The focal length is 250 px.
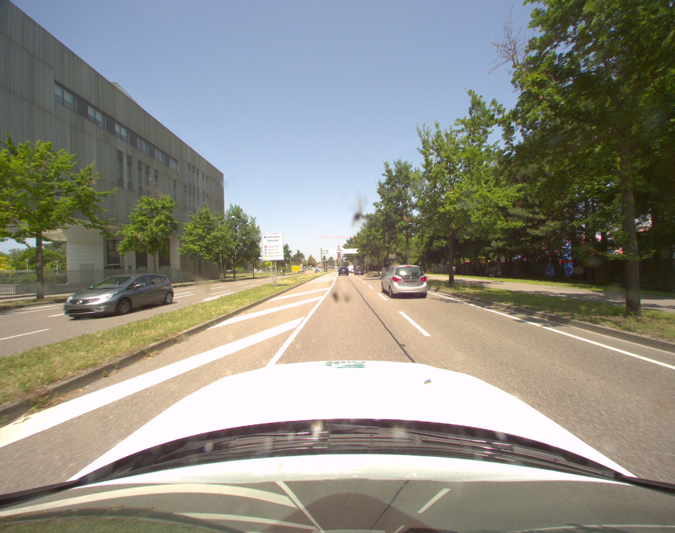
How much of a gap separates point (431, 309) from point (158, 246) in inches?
1110

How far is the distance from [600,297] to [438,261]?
33.4 meters

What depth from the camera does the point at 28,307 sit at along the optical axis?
14.0m

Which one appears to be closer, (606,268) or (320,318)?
(320,318)

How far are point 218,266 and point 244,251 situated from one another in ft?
18.7

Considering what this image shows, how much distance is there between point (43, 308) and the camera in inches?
508

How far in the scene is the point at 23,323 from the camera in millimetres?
8415

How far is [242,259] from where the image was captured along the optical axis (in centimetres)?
4673

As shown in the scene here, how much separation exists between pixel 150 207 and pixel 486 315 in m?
30.1

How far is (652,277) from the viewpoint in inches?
615

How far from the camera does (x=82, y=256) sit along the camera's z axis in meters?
40.3

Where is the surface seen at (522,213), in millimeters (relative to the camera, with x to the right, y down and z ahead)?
(14208, -4064, 19957)

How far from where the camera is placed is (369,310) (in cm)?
860

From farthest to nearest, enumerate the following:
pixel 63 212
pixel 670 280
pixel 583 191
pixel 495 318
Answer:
pixel 63 212 > pixel 670 280 > pixel 583 191 > pixel 495 318

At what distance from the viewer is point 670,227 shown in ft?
32.2

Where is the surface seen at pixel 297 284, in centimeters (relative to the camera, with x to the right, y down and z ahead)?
(-375, 157, 2097)

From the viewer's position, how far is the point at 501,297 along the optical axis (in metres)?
9.97

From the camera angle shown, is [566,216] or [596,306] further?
[566,216]

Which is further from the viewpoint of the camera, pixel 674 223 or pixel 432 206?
pixel 432 206

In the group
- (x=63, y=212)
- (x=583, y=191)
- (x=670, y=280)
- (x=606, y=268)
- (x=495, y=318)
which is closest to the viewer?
(x=495, y=318)

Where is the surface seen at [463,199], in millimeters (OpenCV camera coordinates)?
(5917, -3127, 12270)

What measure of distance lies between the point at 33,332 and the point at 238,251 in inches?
1536

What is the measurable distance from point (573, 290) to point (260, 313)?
44.3 ft
